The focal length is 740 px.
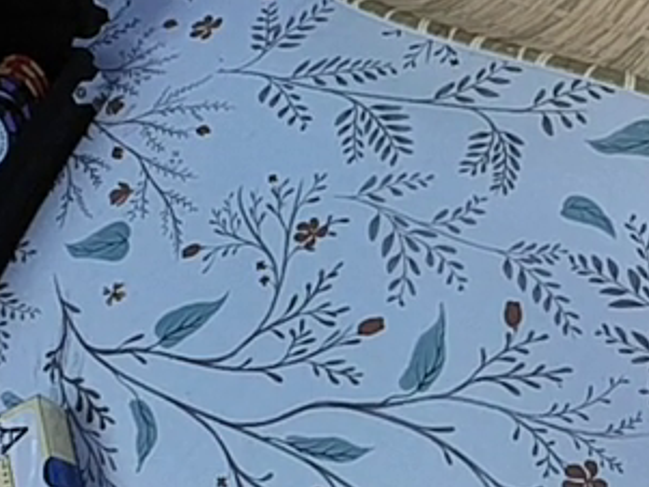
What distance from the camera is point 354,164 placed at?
0.296 meters

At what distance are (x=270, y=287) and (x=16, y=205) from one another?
5.30 inches

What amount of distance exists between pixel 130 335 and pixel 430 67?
168mm

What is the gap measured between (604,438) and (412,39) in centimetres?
19.3

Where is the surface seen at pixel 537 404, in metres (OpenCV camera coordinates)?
(0.070, 0.053, 0.230)

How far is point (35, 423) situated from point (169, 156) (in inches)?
5.20

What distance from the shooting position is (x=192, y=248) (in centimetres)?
29.9

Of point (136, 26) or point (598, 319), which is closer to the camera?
point (598, 319)

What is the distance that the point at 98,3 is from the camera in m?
0.333

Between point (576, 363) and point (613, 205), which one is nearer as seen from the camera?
point (576, 363)

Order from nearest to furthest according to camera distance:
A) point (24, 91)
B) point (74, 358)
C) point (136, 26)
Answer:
1. point (74, 358)
2. point (24, 91)
3. point (136, 26)

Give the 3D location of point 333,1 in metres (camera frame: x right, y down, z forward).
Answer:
(0.002, -0.119, 0.348)

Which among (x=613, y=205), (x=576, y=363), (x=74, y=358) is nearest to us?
(x=576, y=363)

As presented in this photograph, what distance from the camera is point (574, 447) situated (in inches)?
8.67

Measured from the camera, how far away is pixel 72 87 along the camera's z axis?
0.335 metres

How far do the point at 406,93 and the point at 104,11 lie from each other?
155 mm

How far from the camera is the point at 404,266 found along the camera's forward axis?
26.8cm

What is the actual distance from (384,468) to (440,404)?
2.9cm

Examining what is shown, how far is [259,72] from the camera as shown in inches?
13.27

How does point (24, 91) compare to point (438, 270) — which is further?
point (24, 91)

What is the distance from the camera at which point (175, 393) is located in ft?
0.886

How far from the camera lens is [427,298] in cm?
26.0

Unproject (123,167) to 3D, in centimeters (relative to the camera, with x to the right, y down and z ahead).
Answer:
(-9.3, -3.5, 33.2)
